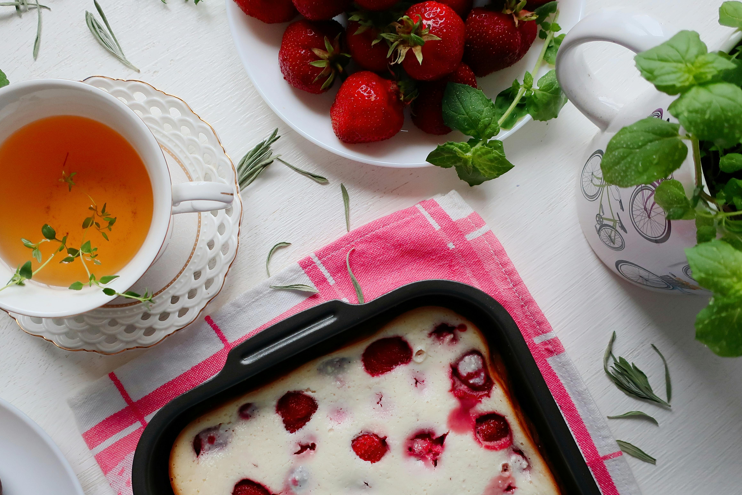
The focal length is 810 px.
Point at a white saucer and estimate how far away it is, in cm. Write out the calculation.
Location: (183, 245)
Edges: (128, 347), (199, 119)
Size in the image = sqrt((199 - 128)^2 + (347 - 119)^2) = 239 px
Physical size ≈ 11.9 cm
Depth = focal length * physical size / size in the image = 810 * 11.9 / 239 = 40.3 cm
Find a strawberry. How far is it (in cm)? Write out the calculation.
Location: (497, 39)
Edges: (464, 58), (533, 20)
Size in the image = sqrt((533 - 464)^2 + (58 - 20)^2) = 79 px
Physical size ≈ 3.8 cm
Depth = focal length * physical size / size in the image = 810 * 3.8 / 79 = 39.0 cm
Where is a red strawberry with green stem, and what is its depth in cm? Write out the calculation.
Location: (367, 108)
Edges: (336, 135), (396, 84)
Size in the image = sqrt((396 - 336)^2 + (135 - 84)^2) = 79 px
Physical size ≈ 3.8 cm
Depth = focal length * physical size / size in the image = 810 * 3.8 / 79 = 39.0 cm
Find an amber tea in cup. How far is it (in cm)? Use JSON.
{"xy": [67, 196], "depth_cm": 37.9}
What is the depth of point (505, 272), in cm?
41.5
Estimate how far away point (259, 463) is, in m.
0.391
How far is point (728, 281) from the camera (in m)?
0.279
